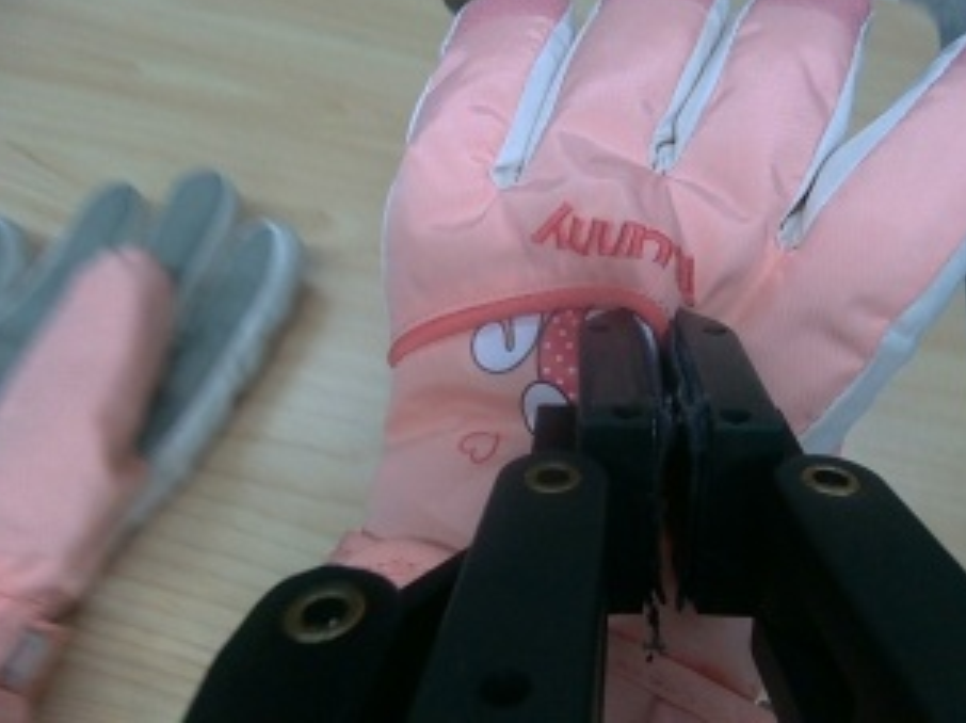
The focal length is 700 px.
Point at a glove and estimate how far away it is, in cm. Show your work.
Pixel: (634, 177)
Edge pixels: (385, 240), (926, 322)
Size in the image = sqrt((926 - 385)**2 + (322 - 240)**2) = 547 px
True size ~ 10.9 cm
Distance = focal length * true size / size in the image = 700 * 10.9 / 547 = 13.9 cm
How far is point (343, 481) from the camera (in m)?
0.236
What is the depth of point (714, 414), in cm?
8.0
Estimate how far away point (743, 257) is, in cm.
13.4
